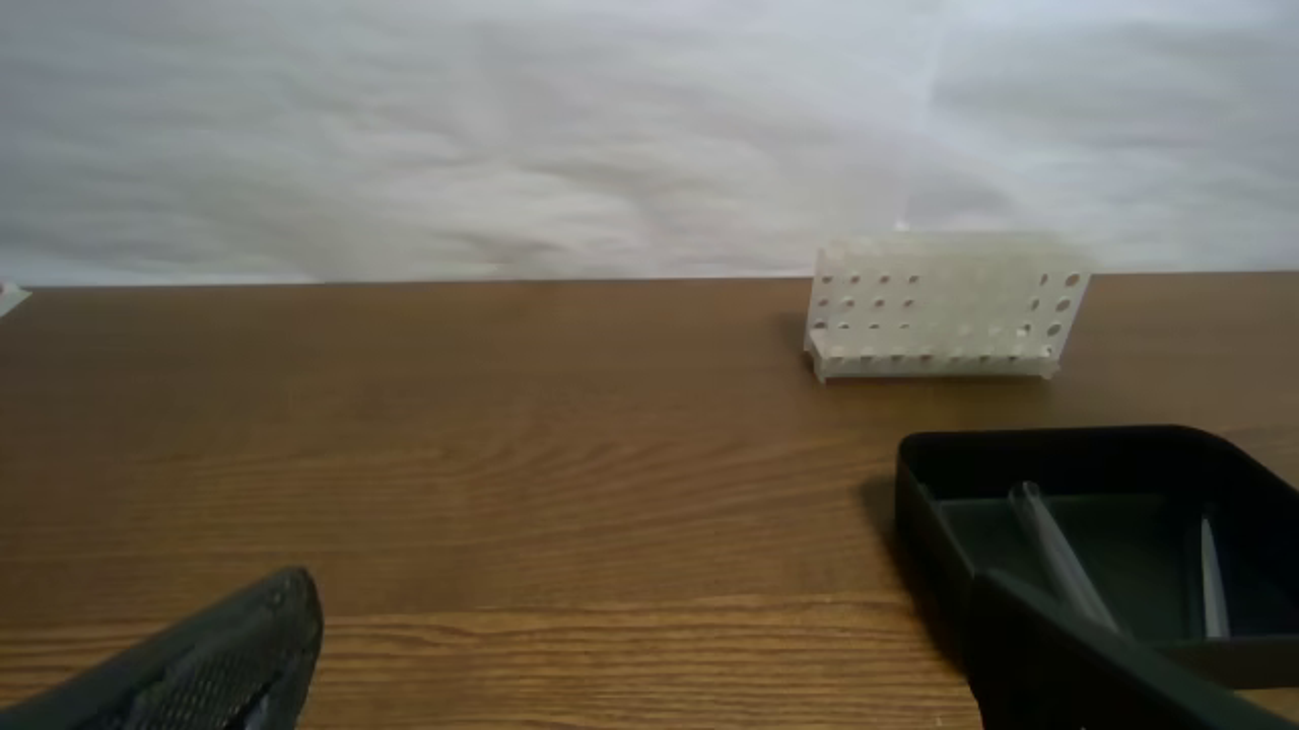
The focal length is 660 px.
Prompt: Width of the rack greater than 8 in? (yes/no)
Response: No

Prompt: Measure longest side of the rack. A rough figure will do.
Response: 7 in

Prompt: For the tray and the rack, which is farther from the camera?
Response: The rack

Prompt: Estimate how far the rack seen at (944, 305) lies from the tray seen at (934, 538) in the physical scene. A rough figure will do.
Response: 8 in

